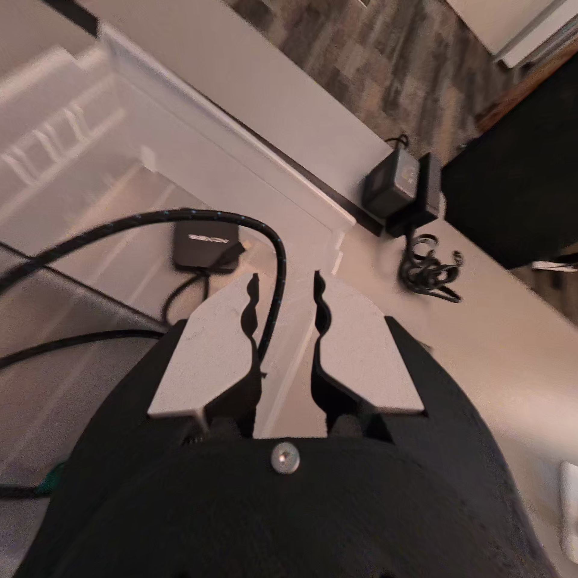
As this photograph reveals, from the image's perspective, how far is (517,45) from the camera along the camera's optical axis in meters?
2.518

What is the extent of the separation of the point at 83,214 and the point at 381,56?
242.5 cm

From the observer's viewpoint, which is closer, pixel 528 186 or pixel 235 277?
pixel 235 277

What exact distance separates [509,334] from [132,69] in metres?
0.697

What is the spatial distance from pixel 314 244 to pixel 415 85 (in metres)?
2.452

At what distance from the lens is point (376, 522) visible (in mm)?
42

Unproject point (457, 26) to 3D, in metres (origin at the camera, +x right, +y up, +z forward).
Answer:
(1.721, 2.683, 2.477)

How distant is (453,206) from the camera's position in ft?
1.958

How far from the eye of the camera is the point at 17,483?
16.4cm

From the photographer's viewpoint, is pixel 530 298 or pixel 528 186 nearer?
pixel 528 186

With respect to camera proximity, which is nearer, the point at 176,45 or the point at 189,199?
the point at 189,199

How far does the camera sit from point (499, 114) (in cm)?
203.3

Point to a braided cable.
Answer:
[278,281]

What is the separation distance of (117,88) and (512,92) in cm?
294.2

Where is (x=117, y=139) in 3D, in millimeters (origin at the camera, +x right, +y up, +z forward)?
(-144, 125, 203)

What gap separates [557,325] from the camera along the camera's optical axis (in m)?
0.605

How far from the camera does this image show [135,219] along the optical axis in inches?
4.91

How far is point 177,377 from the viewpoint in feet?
0.234
